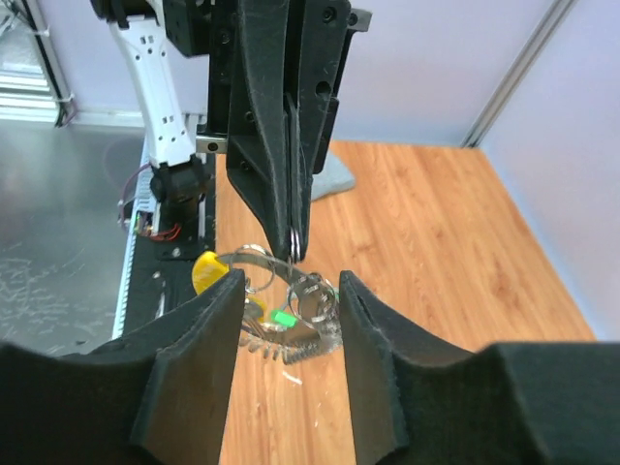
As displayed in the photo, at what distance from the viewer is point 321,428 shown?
52.7 cm

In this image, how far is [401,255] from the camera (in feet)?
2.451

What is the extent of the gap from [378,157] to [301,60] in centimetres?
77.7

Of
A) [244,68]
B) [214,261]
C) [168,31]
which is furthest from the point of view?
[168,31]

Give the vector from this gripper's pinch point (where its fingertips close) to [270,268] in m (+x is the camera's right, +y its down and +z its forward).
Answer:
(-0.010, -0.001, 0.027)

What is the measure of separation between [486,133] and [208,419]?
1.108 meters

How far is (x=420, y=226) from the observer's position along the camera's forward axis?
2.646 feet

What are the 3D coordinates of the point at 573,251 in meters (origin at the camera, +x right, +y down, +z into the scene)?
(0.553, 0.044, 0.773)

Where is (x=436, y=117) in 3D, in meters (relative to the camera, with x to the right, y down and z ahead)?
(0.342, -0.297, 0.991)

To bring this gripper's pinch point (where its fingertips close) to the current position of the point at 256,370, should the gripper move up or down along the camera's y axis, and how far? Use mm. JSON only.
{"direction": "down", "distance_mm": 190}

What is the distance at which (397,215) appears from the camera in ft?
2.665

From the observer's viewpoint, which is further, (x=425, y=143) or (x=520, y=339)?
(x=425, y=143)

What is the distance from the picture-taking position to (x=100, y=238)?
644 mm

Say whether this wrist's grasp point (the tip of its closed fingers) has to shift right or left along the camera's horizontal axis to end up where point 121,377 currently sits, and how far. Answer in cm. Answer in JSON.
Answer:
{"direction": "left", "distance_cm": 1.9}

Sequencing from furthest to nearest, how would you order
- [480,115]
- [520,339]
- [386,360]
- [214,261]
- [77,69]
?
[480,115], [77,69], [520,339], [214,261], [386,360]

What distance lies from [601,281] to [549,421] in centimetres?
88.4

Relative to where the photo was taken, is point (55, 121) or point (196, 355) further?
point (55, 121)

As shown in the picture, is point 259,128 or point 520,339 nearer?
point 259,128

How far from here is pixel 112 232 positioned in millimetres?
656

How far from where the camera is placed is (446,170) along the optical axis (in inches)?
37.15

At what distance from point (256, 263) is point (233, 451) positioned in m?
0.424

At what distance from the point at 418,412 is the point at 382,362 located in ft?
0.055

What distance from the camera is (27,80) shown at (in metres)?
0.853

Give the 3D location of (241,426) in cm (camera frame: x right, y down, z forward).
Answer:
(-8.9, 26.8, 51.0)

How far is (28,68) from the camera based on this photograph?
87.9 cm

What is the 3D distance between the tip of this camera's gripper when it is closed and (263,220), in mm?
54

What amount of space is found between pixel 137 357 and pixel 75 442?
0.016 meters
